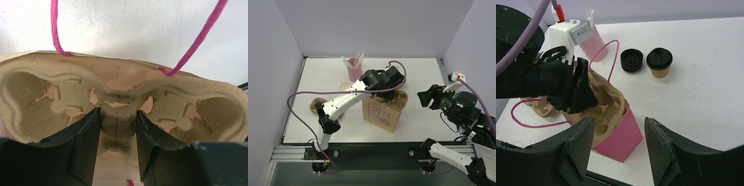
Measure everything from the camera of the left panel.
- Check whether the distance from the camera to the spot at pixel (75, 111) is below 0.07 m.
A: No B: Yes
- A
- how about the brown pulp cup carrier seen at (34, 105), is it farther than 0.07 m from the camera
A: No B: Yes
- B
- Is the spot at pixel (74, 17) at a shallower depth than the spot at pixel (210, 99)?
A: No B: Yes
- A
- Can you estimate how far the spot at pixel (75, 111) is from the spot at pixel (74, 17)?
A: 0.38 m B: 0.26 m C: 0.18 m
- B
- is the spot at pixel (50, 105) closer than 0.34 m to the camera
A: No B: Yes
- B
